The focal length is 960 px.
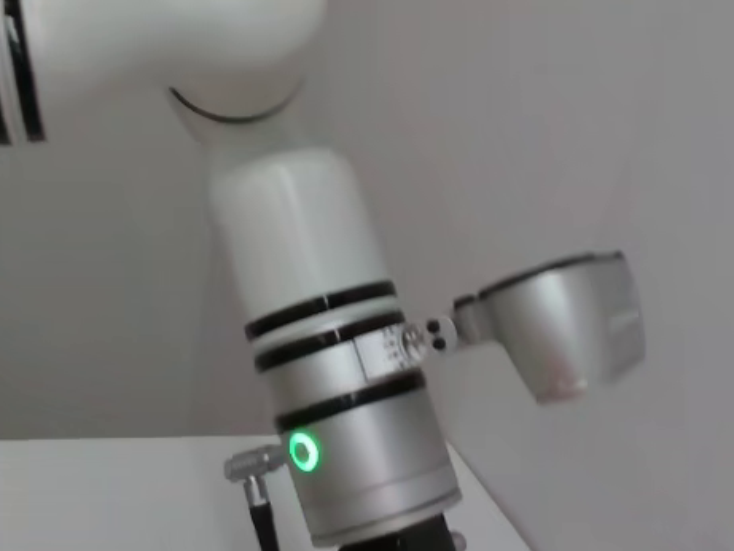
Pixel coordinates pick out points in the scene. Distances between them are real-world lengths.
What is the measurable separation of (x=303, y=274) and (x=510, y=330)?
0.093m

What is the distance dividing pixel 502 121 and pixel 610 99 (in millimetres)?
123

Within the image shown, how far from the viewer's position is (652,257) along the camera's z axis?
639 mm

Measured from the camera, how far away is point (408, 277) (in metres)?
0.929

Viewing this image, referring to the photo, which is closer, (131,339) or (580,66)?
(580,66)

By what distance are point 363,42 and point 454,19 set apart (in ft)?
0.590

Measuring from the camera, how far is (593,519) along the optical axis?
2.288 ft

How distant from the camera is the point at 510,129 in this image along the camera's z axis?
2.543 feet

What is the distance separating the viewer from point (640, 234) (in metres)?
0.647

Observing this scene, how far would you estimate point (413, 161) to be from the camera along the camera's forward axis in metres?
0.916

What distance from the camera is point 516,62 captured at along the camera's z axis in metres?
0.771

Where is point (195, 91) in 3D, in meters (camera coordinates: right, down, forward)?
(-0.069, -0.074, 0.389)

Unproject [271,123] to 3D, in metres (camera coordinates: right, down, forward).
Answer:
(-0.041, -0.064, 0.410)

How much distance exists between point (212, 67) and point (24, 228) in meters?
1.115

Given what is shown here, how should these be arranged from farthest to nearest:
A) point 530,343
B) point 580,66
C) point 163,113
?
1. point 163,113
2. point 580,66
3. point 530,343

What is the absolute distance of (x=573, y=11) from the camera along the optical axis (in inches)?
28.01

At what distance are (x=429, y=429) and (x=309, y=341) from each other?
62mm

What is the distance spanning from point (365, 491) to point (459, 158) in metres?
0.503

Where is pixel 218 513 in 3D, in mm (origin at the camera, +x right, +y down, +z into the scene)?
(-114, 184, 739)

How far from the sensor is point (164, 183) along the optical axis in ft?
4.602

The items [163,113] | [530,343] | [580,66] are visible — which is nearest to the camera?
[530,343]

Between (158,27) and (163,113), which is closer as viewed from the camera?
(158,27)

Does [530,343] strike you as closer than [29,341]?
Yes
